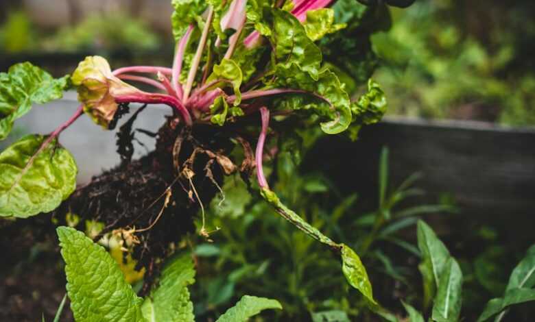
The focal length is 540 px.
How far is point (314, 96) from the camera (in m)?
0.514
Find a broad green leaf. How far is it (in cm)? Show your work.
Position in the image: (431, 259)
Edges: (426, 224), (426, 306)
Apparent size = 306 - 224 = 82 px
True size ≈ 9.2 cm
Depth = focal length * true size / apparent size = 540 * 9.2 / 82 = 60.6 cm
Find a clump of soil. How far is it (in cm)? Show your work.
Position in the image: (154, 190)
Edges: (94, 238), (224, 135)
Apparent size = sqrt((224 - 94)^2 + (238 - 135)^2) = 166 px
True size ≈ 17.0 cm
Depth = focal length * true size / apparent size = 540 * 17.0 / 166 = 55.3 cm
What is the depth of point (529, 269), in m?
0.577
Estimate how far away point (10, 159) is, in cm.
51.2
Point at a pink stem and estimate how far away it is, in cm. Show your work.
Position in the image: (197, 55)
Edges: (184, 101), (212, 7)
Apparent size = sqrt((212 - 184)^2 + (101 - 7)^2) = 98 px
True size ≈ 9.7 cm
Depth = focal length * true size / apparent size = 540 * 9.7 / 98 = 53.4 cm
